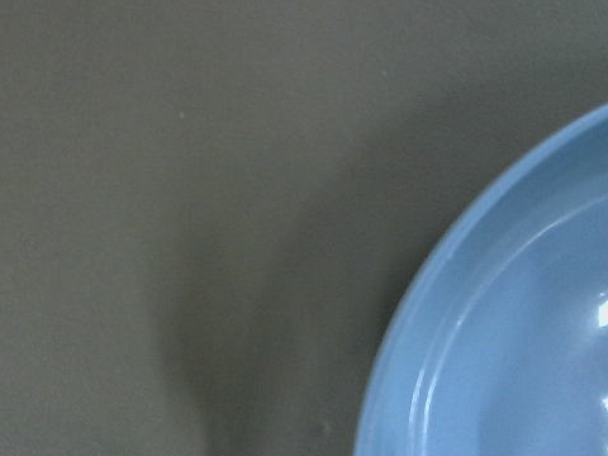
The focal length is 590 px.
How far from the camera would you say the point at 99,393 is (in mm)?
146

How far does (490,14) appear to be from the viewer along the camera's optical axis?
152 mm

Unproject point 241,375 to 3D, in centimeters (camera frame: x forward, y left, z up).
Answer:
(15.3, 1.6, -3.8)

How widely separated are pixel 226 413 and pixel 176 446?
1.5 cm

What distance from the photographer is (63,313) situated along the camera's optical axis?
142 millimetres

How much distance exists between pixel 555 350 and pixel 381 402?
0.047 m

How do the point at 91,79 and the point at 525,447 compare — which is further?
the point at 525,447

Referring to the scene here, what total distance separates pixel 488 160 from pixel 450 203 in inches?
0.61

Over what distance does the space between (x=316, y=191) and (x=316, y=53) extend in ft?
0.112

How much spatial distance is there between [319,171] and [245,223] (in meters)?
0.023

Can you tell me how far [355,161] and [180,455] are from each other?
0.088m

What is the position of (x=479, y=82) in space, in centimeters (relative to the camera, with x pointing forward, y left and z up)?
(15.4, -4.6, 3.8)

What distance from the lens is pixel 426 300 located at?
15.3cm

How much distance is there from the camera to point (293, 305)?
0.153 m

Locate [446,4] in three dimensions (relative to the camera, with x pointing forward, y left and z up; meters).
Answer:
(0.149, -0.036, 0.057)

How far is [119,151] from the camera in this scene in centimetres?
13.9

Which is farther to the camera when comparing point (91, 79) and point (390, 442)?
point (390, 442)

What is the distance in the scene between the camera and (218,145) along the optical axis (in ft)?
0.470

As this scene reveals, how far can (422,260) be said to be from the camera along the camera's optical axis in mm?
158

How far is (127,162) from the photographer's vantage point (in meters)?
0.140
